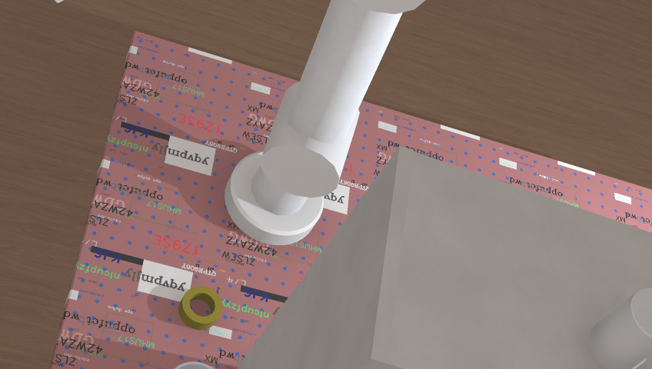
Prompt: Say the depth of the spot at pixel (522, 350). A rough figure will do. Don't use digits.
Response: one hundred three centimetres

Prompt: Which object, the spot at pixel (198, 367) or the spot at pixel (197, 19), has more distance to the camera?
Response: the spot at pixel (197, 19)

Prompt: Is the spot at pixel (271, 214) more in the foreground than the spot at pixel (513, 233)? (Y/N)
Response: N

